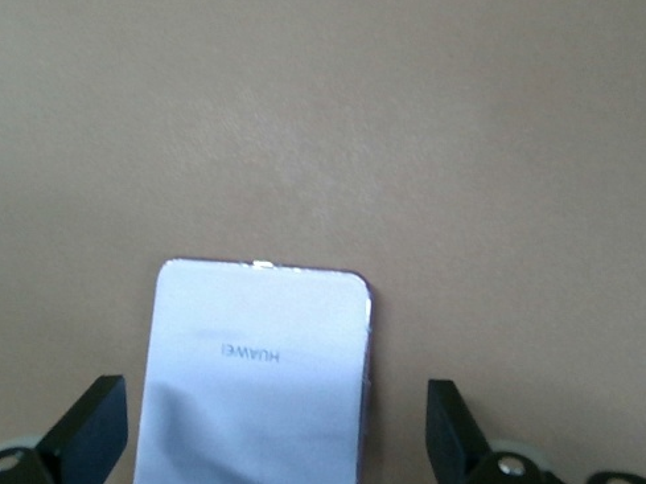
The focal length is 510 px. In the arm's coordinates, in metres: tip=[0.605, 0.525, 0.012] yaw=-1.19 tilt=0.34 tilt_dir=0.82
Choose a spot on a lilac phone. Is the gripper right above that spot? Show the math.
Lilac phone: at (252, 390)
Where the gripper would land: (286, 387)
Error right in the image ~ -0.011 m
Error up in the image ~ -0.001 m
Image right, in the arm's axes = (cos(yaw), sin(yaw)) = (cos(-1.19), sin(-1.19)) = (0.372, -0.928)
Image up, in the arm's axes = (-sin(yaw), cos(yaw)) = (0.928, 0.372)
Move = error right * image right + error up * image up = -0.011 * (0.372, -0.928) + (-0.001) * (0.928, 0.372) = (-0.005, 0.010) m
Goal = tip + move = (0.605, 0.525) + (-0.005, 0.010) = (0.600, 0.535) m
Length of the move = sqrt((-0.005)**2 + 0.010**2) = 0.011 m
Lined up (within 0.02 m)? 0.011 < 0.02, so yes
